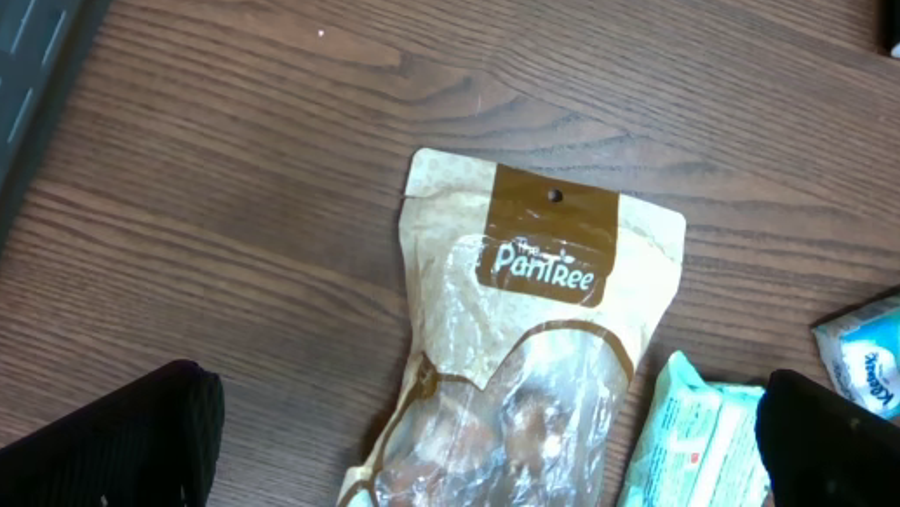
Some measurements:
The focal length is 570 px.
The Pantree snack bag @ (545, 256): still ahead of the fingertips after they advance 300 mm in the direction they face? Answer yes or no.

no

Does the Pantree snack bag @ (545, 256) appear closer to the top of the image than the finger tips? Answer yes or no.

Yes.

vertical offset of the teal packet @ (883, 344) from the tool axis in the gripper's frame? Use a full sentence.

In the tool frame, the vertical correction needed to align with the teal packet @ (883, 344) is 131 mm down.

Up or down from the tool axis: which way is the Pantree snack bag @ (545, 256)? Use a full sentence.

For pointing at the Pantree snack bag @ (545, 256), the required vertical shift in the gripper frame is down.

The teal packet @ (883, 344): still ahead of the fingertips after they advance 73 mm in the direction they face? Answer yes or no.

yes

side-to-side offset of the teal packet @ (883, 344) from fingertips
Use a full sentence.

The left/right gap between the gripper fingers and the teal packet @ (883, 344) measures 213 mm to the right.

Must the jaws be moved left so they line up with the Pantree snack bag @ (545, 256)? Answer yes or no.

no

